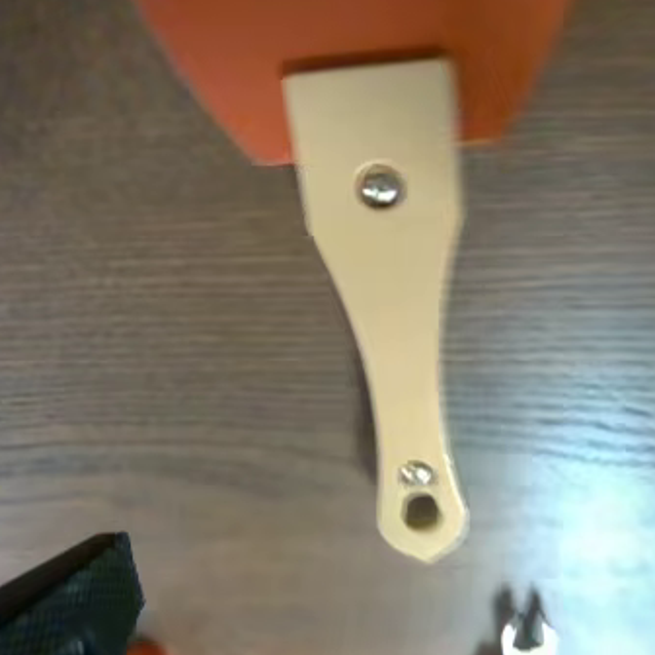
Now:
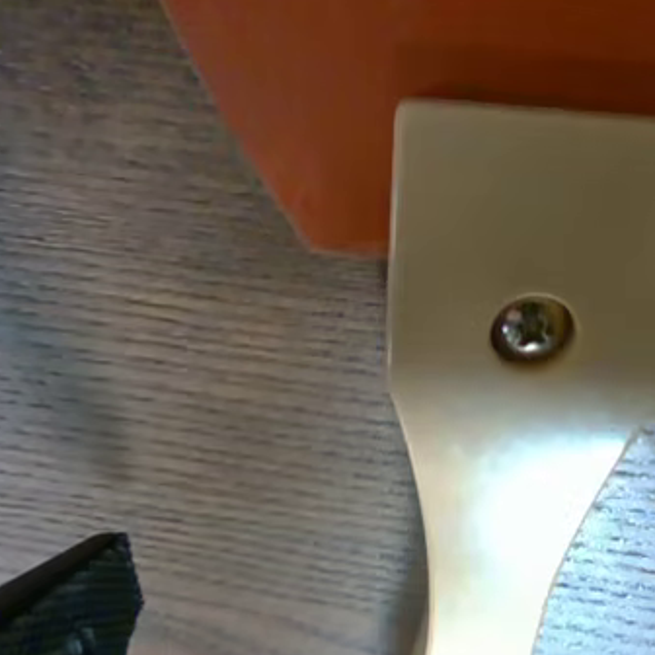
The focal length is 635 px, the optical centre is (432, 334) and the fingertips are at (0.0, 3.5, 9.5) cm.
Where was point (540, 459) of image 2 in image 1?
[405, 262]
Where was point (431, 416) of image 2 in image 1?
[341, 252]
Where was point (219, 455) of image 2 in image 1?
[229, 326]
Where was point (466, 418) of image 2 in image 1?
[358, 243]
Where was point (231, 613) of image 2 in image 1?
[255, 450]
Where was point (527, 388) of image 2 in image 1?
[389, 224]
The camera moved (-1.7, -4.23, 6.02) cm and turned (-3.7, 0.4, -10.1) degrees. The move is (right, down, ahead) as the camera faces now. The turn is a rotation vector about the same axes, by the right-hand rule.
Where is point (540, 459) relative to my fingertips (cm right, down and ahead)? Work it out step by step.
Same point in image 1: (405, 262)
Lens distortion: small
With the camera's turn undone = (405, 262) rotated by (3.7, -0.4, 10.1) degrees = (417, 216)
Disparity in y = 216 - 459 = -243 px
Pixels from centre = 216 - 334 = -118 px
Depth = (focal length * move down - pixels from centre * move ahead) / disparity = (635 * (-4.23) - (-118) * 6.02) / (-243) = (-2686.05 - (-710.36)) / (-243) = -1975.69 / (-243) = 8.1 cm
Right of the camera = (x - centre x) * depth / focal length = (540 - 432) * 8.1 / 635 = 1.4 cm
Down from the camera = (y - centre y) * depth / focal length = (459 - 334) * 8.1 / 635 = 1.6 cm
Offset = (right, down, depth) - fingertips = (1.4, 1.6, 8.1) - (0.0, 3.5, 9.5) = (1.4, -1.9, -1.4) cm
Would closing now pinch that exact spot? no
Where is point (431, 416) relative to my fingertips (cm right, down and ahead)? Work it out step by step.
Same point in image 1: (341, 252)
Lens distortion: small
With the camera's turn undone = (341, 252) rotated by (3.7, -0.4, 10.1) degrees = (355, 195)
Disparity in y = 195 - 416 = -221 px
Pixels from centre = 195 - 334 = -139 px
Depth = (focal length * move down - pixels from centre * move ahead) / disparity = (635 * (-4.23) - (-139) * 6.02) / (-221) = (-2686.05 - (-836.78)) / (-221) = -1849.27 / (-221) = 8.4 cm
Right of the camera = (x - centre x) * depth / focal length = (431 - 432) * 8.4 / 635 = 0.0 cm
Down from the camera = (y - centre y) * depth / focal length = (416 - 334) * 8.4 / 635 = 1.1 cm
Offset = (right, down, depth) - fingertips = (0.0, 1.1, 8.4) - (0.0, 3.5, 9.5) = (0.0, -2.4, -1.1) cm
Would closing now pinch that exact spot? no
